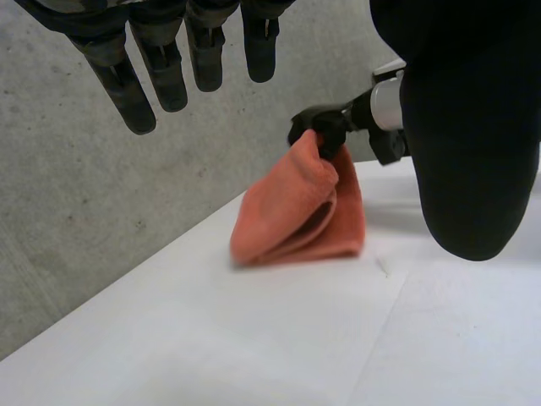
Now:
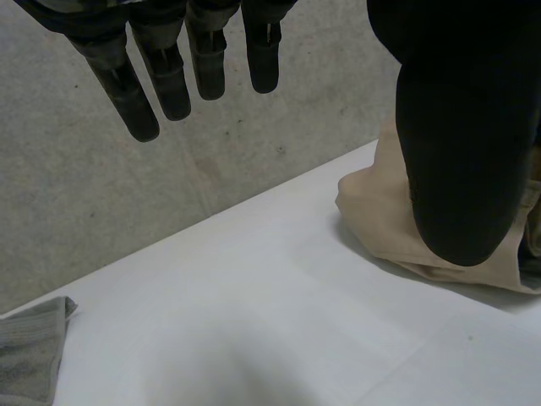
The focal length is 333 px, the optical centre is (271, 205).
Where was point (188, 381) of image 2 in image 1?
out of view
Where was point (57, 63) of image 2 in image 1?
out of view
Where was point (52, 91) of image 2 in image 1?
out of view
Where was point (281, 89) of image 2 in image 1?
[131, 159]
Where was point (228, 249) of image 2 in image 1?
[84, 372]
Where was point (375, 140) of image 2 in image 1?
[239, 196]
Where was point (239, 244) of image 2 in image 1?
[99, 363]
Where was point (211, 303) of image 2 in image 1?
out of view
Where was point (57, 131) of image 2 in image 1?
out of view
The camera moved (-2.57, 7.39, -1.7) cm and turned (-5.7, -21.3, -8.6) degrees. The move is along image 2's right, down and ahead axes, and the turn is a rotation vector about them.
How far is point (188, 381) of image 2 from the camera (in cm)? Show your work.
Same point in image 1: out of view, so can't triangulate
Depth ≈ 28.2 cm
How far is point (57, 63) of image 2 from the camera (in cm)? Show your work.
Same point in image 1: out of view, so can't triangulate
Depth ≈ 55.5 cm
